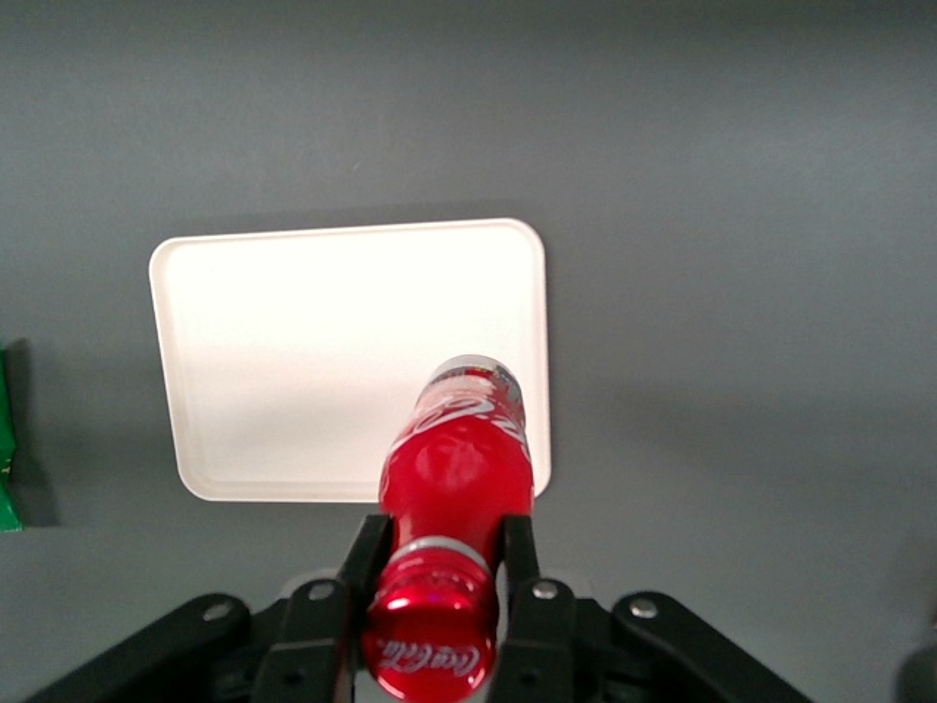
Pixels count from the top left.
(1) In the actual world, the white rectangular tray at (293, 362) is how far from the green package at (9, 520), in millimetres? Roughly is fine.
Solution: approximately 362 millimeters
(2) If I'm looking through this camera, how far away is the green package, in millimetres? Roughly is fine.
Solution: approximately 593 millimeters
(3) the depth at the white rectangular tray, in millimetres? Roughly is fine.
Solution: approximately 548 millimeters
